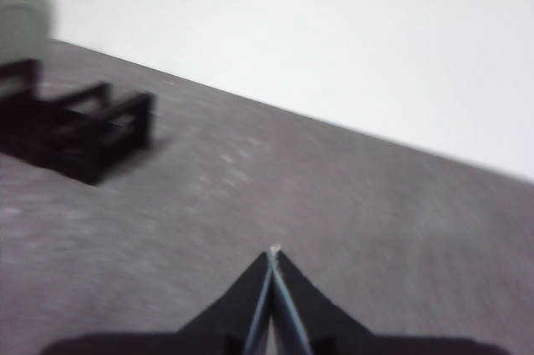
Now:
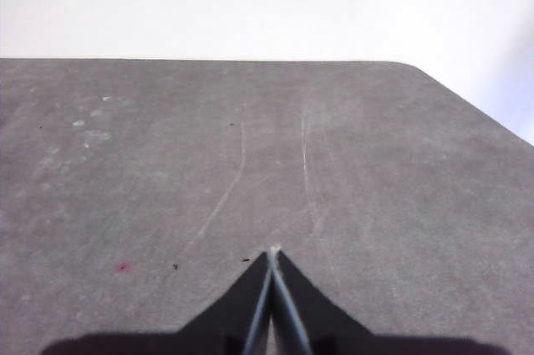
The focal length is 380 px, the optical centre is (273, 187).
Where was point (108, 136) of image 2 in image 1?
[248, 179]
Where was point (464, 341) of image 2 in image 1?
on the gripper
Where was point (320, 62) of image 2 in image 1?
[455, 159]
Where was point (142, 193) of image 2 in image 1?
[263, 243]
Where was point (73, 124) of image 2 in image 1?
[224, 158]
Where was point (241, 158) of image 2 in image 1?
[353, 238]
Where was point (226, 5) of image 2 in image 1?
[381, 87]
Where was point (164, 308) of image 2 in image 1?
out of view
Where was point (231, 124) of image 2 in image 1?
[353, 200]
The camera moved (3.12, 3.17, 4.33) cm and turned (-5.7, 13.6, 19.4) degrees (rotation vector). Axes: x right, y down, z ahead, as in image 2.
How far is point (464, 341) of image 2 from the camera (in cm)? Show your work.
Same point in image 1: it moves with the camera, so can't triangulate
Estimated depth ~ 5.8 cm
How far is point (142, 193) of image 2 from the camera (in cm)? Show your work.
Same point in image 1: (263, 243)
Lens distortion: small
Without the rotation = (263, 243) rotated by (5.7, -13.6, -19.4) degrees = (186, 222)
Shift in x = 186 - 142 = 44 px
Pixels from centre = 186 - 273 = -87 px
Depth = (focal length * move right - pixels from centre * move ahead) / shift = (380 * 3.12 - (-87) * 4.33) / 44 = (1185.6 - (-376.71)) / 44 = 1562.31 / 44 = 35.5 cm
